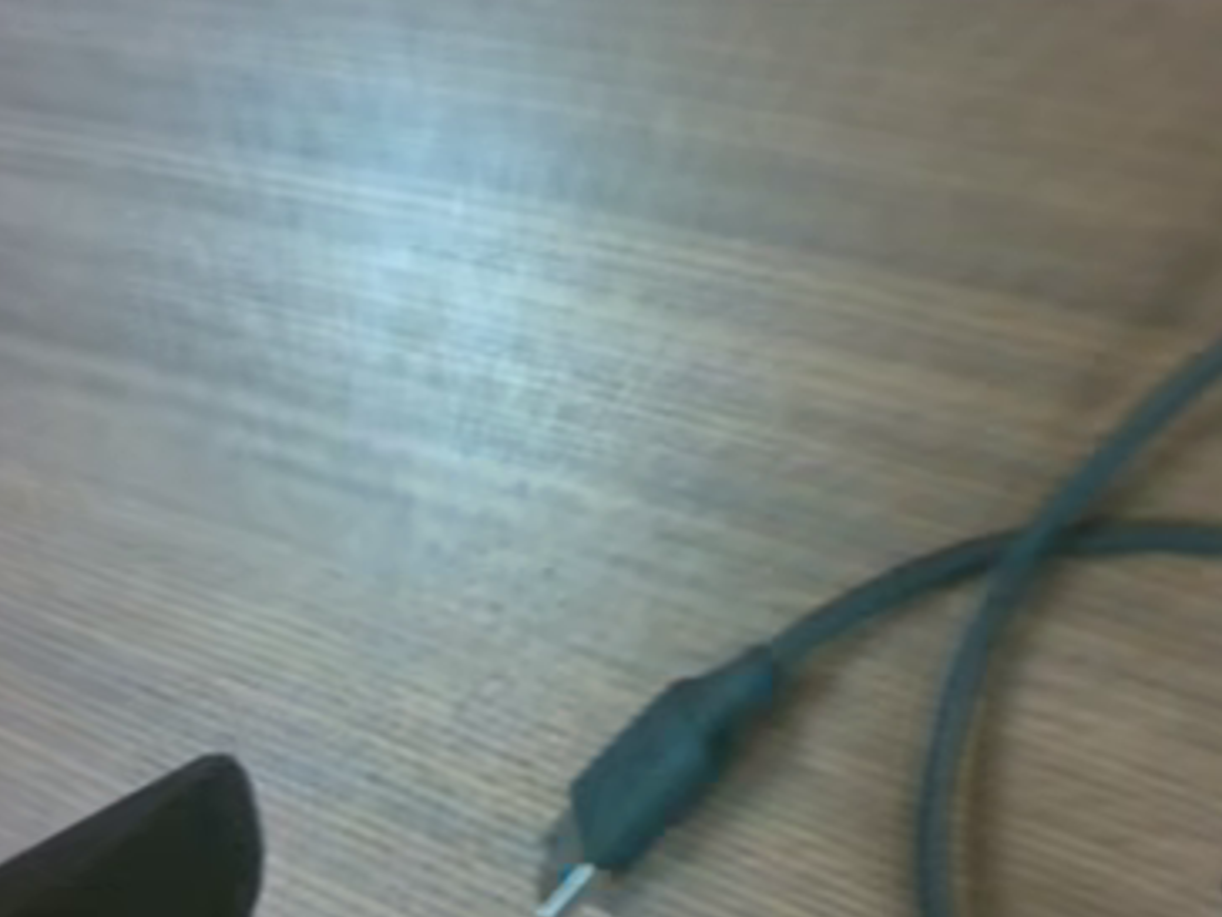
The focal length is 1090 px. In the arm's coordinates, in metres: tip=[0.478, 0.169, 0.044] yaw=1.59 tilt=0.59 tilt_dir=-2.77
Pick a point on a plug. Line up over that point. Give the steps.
Plug: at (656, 770)
Going straight down, the gripper lands at: (853, 720)
Gap right in the image ≈ -0.028 m
Gap up in the image ≈ -0.008 m
Image right, in the arm's axes = (cos(yaw), sin(yaw)) = (cos(1.59), sin(1.59)) = (-0.019, 1.000)
Image up, in the arm's axes = (-sin(yaw), cos(yaw)) = (-1.000, -0.019)
Move = gap right × image right + gap up × image up = -0.028 × (-0.019, 1.000) + (-0.008) × (-1.000, -0.019) = (0.009, -0.028) m
New position = tip + move = (0.478, 0.169) + (0.009, -0.028) = (0.487, 0.141) m
Length of the move = √(0.009² + (-0.028)²) = 0.029 m
Lined up before moving (within 0.02 m)? 0.029 ≥ 0.02, so no
